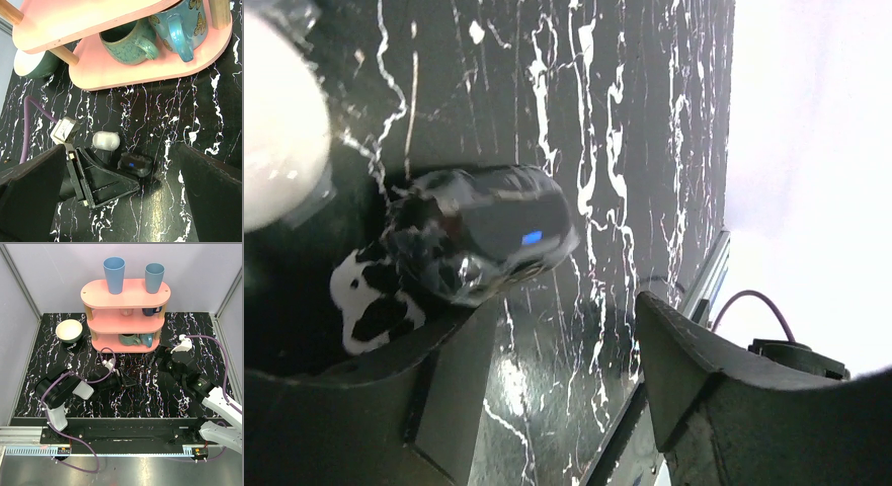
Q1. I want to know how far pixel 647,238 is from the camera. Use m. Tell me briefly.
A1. Looking through the camera, pixel 647,238 is about 0.313 m away.

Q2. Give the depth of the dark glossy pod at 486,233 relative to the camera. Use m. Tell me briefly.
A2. The depth of the dark glossy pod at 486,233 is 0.107 m.

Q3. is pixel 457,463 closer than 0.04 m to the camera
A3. No

